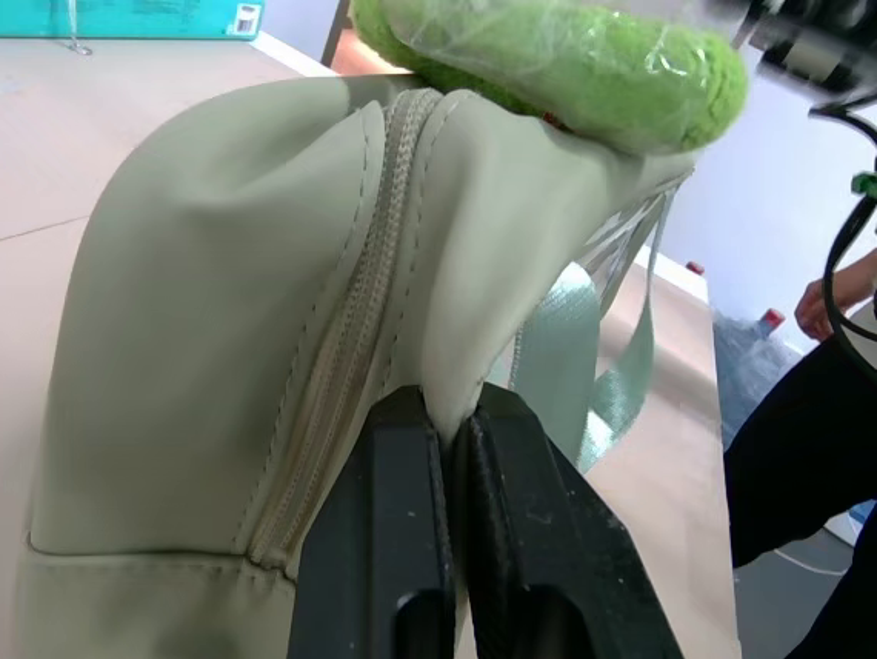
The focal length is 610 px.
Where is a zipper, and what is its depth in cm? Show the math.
Location: (339, 376)
Edges: (275, 566), (425, 90)
Size in the image = √((425 − 275)² + (566 − 90)²) = 499 px
Physical size ≈ 8.6 cm
Distance from the camera = focal length × physical size ÷ size in the image = 610 × 8.6 ÷ 499 = 10.5 cm
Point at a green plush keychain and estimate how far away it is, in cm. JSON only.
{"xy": [646, 85], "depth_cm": 10.3}
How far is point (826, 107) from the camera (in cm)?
25.9
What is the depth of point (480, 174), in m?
0.10
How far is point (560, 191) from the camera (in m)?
0.10
